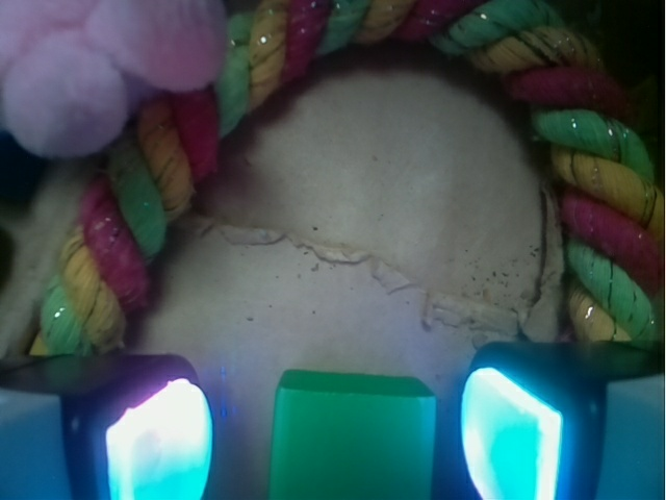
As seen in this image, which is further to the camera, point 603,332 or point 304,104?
point 304,104

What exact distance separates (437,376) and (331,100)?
69 millimetres

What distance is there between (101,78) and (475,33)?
0.069 meters

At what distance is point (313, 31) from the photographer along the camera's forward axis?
0.239 ft

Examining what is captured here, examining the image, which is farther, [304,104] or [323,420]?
[304,104]

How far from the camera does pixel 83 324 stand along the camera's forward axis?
0.067 m

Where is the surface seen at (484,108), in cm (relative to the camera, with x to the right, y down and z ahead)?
(4.1, -3.6, 8.2)

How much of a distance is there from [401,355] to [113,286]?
6.2 centimetres

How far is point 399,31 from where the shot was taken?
7.5 cm

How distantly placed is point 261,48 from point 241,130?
0.020m

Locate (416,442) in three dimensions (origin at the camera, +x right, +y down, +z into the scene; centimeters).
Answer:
(1.9, 3.5, 6.2)

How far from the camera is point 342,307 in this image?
0.077m

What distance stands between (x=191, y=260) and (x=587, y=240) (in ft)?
0.274

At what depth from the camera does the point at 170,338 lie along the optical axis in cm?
7.7

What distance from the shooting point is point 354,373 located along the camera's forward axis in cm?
7.5

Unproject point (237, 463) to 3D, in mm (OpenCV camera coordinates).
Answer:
(-17, 45, 72)

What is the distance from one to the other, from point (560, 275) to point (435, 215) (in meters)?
0.030

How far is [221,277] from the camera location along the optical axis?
7.9 cm

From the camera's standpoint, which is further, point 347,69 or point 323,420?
point 347,69

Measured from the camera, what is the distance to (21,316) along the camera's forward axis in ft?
0.248

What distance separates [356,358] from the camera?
0.075m
